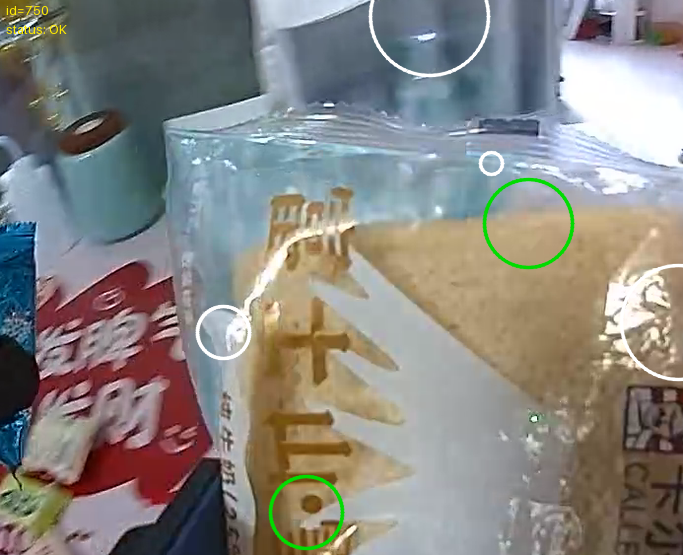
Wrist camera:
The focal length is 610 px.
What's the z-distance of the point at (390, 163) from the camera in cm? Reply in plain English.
The distance between the lens and the point at (390, 163) is 10.5 cm.
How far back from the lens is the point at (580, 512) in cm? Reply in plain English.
Seen from the camera, the point at (580, 512) lies at a depth of 8.4 cm.
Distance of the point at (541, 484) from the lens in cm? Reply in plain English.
Relative to the camera, the point at (541, 484) sits at a depth of 8.6 cm.
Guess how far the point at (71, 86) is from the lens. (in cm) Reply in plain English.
Relative to the camera, the point at (71, 86) sits at a depth of 70.7 cm.
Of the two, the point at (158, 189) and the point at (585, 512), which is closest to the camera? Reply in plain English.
Between the point at (158, 189) and the point at (585, 512), the lens is nearest to the point at (585, 512).
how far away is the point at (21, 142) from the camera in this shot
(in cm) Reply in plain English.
The point at (21, 142) appears at a camera distance of 74.2 cm.
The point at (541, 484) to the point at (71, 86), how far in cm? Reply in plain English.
A string stretched from the point at (541, 484) to the point at (71, 86) would measure 78.6 cm.
